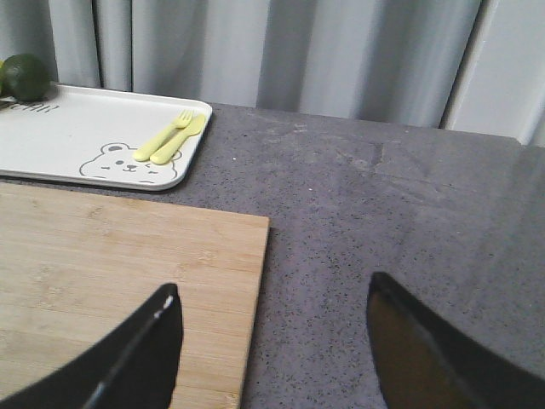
State the distance between the gripper fingertips and the wooden cutting board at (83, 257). Tell me briefly.
About 11.9 in.
